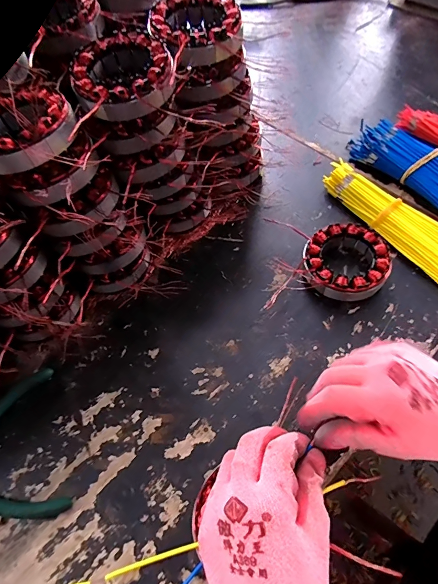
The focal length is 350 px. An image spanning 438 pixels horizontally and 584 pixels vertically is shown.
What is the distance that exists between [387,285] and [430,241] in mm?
68

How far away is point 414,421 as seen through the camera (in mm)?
227

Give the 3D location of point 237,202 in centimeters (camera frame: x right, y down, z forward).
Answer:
(2.4, -11.7, 45.6)

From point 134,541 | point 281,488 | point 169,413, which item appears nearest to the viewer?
point 281,488

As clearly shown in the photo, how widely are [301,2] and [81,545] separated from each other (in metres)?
0.966

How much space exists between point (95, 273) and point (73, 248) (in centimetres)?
4.0

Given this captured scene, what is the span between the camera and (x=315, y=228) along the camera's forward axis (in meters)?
0.427

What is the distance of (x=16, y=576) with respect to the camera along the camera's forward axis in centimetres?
27.2

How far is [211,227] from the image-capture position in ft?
1.458

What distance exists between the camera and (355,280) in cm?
35.4

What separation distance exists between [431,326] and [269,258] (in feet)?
0.598

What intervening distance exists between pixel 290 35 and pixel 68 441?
75.8 cm

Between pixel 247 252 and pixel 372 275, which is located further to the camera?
pixel 247 252

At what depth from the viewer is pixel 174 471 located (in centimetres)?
30.2

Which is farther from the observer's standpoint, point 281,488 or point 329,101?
point 329,101

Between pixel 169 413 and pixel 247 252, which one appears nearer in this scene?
pixel 169 413

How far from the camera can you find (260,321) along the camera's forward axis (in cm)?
37.2

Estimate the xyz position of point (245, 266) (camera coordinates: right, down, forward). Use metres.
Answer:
(0.031, -0.030, 0.411)

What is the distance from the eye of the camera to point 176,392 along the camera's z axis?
1.113 feet

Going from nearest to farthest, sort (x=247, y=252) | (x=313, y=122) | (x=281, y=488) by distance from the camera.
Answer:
(x=281, y=488) < (x=247, y=252) < (x=313, y=122)

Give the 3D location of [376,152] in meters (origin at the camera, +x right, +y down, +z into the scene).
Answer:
(0.202, -0.179, 0.449)

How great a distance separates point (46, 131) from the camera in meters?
0.265

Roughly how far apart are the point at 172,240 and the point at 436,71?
53.0 centimetres
